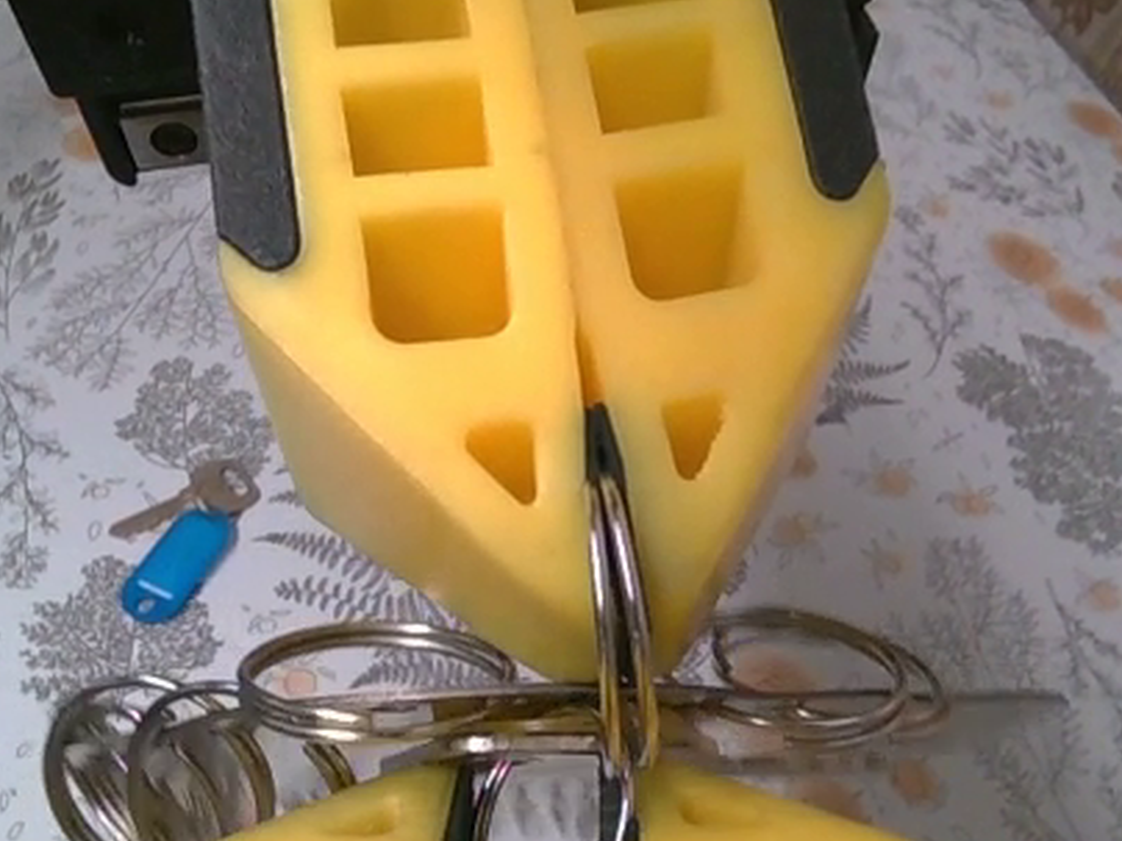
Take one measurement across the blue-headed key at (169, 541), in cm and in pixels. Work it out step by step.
Physical size: about 6.6 cm
Edge pixels: (121, 601), (231, 465)
Size in the image = sqrt((231 - 121)^2 + (601 - 465)^2) = 175 px
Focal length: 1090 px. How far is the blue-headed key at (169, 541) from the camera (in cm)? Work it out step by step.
Distance from the camera = focal length * physical size / size in the image = 1090 * 6.6 / 175 = 41.1 cm
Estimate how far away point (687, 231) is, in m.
0.086
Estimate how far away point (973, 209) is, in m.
0.608
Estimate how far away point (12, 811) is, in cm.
32.1
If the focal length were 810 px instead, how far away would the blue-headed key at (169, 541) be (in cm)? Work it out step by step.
Distance from the camera = focal length * physical size / size in the image = 810 * 6.6 / 175 = 30.5 cm
